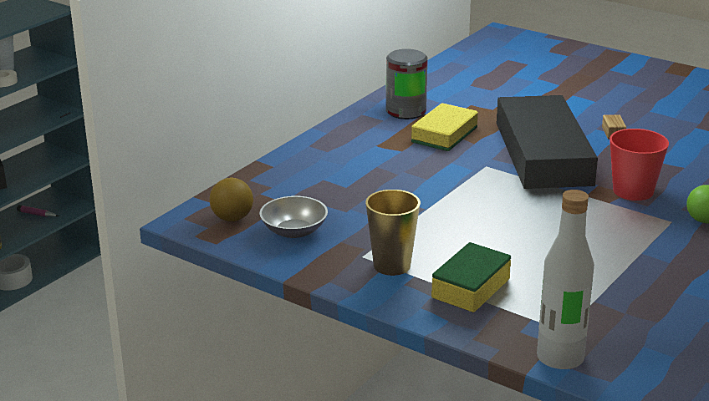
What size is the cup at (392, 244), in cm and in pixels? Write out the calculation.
Physical span ~ 12.1 cm
Opposite edges: (392, 190), (392, 275)
Apparent span = 275 - 190 = 85 px
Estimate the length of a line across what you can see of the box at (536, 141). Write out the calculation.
Physical span ~ 14.2 cm
Opposite edges: (505, 143), (587, 140)
Apparent span = sqrt((587 - 505)**2 + (143 - 140)**2) = 82 px
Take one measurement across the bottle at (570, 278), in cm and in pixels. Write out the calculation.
Physical span ~ 5.8 cm
Opposite edges: (543, 276), (592, 281)
Apparent span = sqrt((592 - 543)**2 + (281 - 276)**2) = 49 px
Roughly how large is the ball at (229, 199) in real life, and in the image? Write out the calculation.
Physical span ~ 6.5 cm
Opposite edges: (209, 199), (252, 199)
Apparent span = 252 - 209 = 43 px
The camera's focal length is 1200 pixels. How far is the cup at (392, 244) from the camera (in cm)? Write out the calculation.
Distance from the camera = focal length * physical span / apparent span = 1200 * 12.1 / 85 = 170.8 cm
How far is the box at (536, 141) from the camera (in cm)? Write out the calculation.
Distance from the camera = focal length * physical span / apparent span = 1200 * 14.2 / 82 = 207.8 cm
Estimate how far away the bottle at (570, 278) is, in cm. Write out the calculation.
Distance from the camera = focal length * physical span / apparent span = 1200 * 5.8 / 49 = 142.0 cm
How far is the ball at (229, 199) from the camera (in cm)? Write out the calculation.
Distance from the camera = focal length * physical span / apparent span = 1200 * 6.5 / 43 = 181.4 cm
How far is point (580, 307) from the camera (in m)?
1.458
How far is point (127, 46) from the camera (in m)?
1.781
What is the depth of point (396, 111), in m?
2.154
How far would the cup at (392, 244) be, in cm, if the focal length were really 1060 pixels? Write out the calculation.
Distance from the camera = focal length * physical span / apparent span = 1060 * 12.1 / 85 = 150.9 cm
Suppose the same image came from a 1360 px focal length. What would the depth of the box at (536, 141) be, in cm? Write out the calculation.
Distance from the camera = focal length * physical span / apparent span = 1360 * 14.2 / 82 = 235.5 cm
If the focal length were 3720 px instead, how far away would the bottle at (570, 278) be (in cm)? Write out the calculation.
Distance from the camera = focal length * physical span / apparent span = 3720 * 5.8 / 49 = 440.3 cm
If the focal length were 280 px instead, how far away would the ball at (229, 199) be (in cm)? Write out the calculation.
Distance from the camera = focal length * physical span / apparent span = 280 * 6.5 / 43 = 42.3 cm
